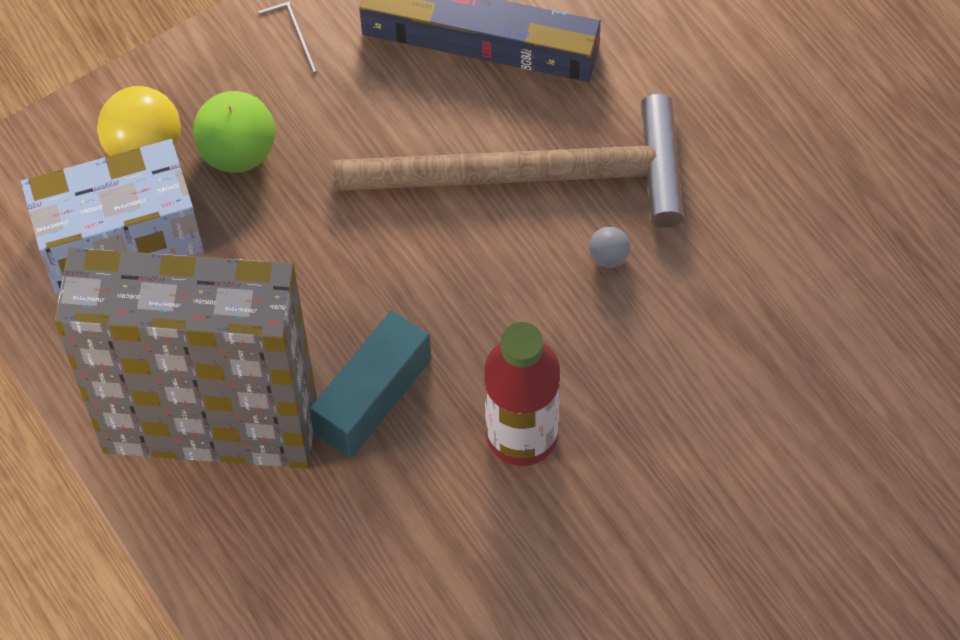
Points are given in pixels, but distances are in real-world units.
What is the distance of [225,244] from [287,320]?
290 mm

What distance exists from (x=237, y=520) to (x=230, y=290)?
0.239m

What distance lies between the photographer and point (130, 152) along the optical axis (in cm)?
195.7

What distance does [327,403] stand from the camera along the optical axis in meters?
1.889

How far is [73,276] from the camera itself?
1739 millimetres

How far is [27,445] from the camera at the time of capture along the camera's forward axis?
115.08 inches

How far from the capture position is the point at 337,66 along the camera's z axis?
6.830 ft

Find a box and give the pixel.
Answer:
(490, 32)

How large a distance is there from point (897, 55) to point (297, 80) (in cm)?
50.1

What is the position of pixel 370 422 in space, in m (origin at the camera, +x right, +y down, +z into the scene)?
(-0.084, 0.078, 1.908)

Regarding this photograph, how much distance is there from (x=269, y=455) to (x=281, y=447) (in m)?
0.020

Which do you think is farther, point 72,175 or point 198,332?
point 72,175

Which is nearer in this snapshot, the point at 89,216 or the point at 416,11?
the point at 89,216

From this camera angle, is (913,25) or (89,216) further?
(913,25)

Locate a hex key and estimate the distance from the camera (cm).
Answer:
(297, 30), 209.5 cm

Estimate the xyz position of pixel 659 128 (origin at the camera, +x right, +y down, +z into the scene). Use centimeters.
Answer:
(14.5, -15.5, 201.8)

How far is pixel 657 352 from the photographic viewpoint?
1.956m

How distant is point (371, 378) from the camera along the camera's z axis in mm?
1898

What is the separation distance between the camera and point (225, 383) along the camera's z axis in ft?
5.871
